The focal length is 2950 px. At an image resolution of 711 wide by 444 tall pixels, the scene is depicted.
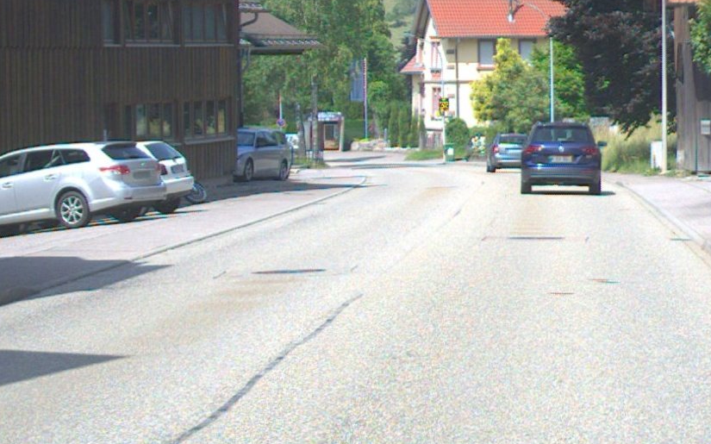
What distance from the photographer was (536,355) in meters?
19.5

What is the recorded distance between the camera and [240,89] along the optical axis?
7566 cm

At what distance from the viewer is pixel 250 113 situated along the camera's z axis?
76760 millimetres

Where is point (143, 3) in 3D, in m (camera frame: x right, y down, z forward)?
(-4.90, -5.04, 68.70)

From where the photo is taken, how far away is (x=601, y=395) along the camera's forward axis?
16.9 metres

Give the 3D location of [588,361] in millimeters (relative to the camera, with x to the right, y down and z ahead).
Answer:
(1510, 904, 19164)

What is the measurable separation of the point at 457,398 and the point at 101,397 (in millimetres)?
2009

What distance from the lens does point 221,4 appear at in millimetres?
74306

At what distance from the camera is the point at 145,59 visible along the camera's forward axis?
68724 mm

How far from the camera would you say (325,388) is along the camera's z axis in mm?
16989

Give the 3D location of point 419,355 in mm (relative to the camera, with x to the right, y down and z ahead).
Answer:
(419, 872, 19430)

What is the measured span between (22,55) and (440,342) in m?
41.5

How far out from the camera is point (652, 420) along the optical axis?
15435 millimetres

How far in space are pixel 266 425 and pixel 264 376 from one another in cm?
277

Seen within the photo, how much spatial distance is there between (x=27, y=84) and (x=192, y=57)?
1072 centimetres

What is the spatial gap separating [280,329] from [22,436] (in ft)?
23.7

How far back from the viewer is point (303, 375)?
17689 millimetres
